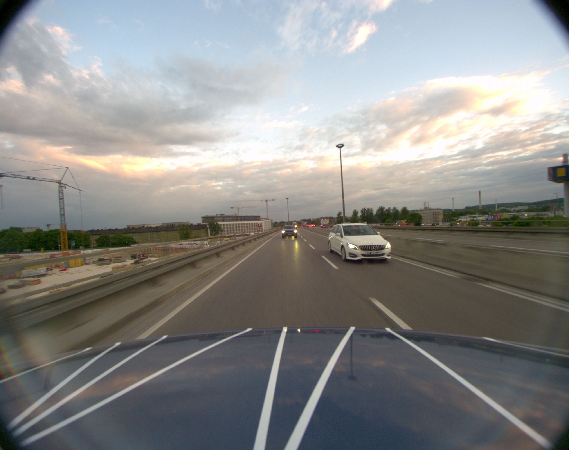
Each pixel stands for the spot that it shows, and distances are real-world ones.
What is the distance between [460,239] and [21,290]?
6585 centimetres

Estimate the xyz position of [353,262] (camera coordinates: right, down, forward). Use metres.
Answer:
(2.84, 1.48, 8.31)

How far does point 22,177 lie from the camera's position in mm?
60413

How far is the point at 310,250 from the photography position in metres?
12.7

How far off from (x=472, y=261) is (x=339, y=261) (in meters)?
4.26

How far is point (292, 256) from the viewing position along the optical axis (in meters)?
10.7

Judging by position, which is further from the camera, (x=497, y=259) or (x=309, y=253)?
(x=309, y=253)

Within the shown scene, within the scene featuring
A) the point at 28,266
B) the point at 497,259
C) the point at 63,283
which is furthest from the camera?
the point at 28,266

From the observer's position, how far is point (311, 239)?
2169 centimetres

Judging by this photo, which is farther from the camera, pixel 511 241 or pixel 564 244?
pixel 511 241

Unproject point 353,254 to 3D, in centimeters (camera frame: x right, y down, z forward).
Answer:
(298, 120, 882)

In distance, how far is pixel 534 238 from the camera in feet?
39.4

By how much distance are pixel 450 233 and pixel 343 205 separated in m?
59.9

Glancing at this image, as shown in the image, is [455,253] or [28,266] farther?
[28,266]

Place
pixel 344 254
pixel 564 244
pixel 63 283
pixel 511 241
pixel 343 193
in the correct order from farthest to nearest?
pixel 343 193 > pixel 63 283 > pixel 511 241 > pixel 564 244 > pixel 344 254

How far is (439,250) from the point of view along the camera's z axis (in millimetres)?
7503

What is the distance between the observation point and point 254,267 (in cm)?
824

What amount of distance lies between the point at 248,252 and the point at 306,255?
4135 millimetres

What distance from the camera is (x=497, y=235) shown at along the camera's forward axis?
1439cm

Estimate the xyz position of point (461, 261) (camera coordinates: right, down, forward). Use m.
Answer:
(5.72, 1.12, 6.50)

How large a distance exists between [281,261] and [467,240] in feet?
44.0

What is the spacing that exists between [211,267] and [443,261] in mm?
8498

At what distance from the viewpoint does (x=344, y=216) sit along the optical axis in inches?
3020
